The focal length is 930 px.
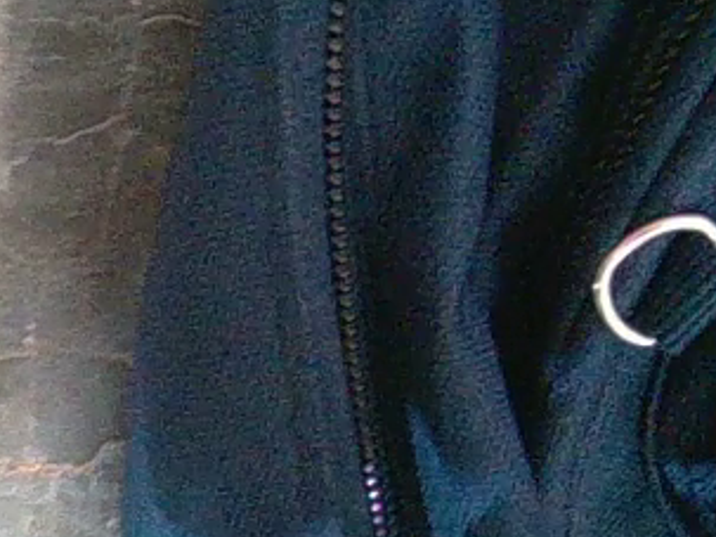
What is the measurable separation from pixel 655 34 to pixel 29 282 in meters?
0.084

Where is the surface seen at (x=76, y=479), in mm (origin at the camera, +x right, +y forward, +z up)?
(-39, 124, -29)

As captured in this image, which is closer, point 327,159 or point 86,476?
point 327,159

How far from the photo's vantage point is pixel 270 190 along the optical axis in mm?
95

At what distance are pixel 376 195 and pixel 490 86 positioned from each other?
0.019m

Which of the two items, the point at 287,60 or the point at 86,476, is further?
the point at 86,476

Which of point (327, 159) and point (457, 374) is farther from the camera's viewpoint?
point (457, 374)

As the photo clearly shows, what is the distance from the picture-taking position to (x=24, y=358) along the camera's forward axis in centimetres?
11.5

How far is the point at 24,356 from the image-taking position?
0.115 metres

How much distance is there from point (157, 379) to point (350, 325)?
25mm

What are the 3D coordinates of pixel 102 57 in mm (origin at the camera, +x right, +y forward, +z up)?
(-31, 112, 26)

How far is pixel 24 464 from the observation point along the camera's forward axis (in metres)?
0.118

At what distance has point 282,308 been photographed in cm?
9.7

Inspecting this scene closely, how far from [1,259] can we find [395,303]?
0.051 m

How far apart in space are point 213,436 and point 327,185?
0.031m

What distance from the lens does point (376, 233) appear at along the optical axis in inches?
4.83

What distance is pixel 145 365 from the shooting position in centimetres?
10.8

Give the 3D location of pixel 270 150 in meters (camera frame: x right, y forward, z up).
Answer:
(-0.009, 0.094, 0.012)

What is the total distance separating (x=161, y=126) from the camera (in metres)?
0.119

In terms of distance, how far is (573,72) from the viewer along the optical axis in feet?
0.420
